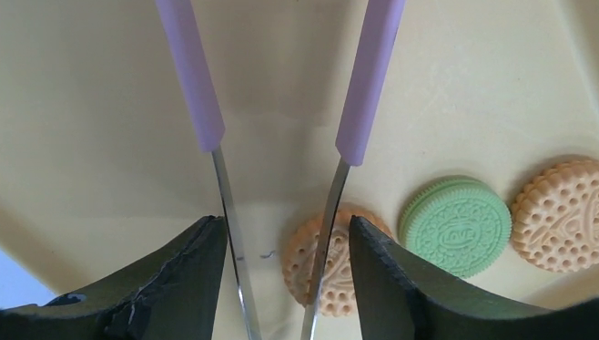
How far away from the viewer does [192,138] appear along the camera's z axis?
14.7 centimetres

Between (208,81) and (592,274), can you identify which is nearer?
(208,81)

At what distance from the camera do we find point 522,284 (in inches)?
7.17

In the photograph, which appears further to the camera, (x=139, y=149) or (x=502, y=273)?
(x=502, y=273)

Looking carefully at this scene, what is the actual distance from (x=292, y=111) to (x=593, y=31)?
0.353 feet

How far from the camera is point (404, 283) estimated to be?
0.08 meters

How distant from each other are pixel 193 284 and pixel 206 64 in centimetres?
7.4

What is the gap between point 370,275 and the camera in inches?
4.31

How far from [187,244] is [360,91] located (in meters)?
0.07

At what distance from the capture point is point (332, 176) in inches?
6.17

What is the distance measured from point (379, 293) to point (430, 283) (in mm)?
18

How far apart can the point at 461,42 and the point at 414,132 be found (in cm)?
3.5

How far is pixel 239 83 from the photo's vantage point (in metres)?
0.14

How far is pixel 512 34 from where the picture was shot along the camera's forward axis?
5.50 inches

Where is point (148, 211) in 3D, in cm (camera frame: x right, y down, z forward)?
(-6.1, 1.7, 15.7)

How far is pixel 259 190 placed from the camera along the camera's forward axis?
157 millimetres

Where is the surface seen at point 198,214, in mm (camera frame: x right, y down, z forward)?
(-41, 18, 159)

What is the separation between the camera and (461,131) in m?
0.15

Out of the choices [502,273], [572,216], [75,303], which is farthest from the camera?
[502,273]

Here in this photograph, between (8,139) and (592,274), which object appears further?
(592,274)

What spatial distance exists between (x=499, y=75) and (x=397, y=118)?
0.04 meters

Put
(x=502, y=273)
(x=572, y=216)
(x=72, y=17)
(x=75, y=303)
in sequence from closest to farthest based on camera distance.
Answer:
(x=75, y=303)
(x=72, y=17)
(x=572, y=216)
(x=502, y=273)

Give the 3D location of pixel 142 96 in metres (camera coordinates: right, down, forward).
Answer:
(-0.056, -0.026, 0.140)
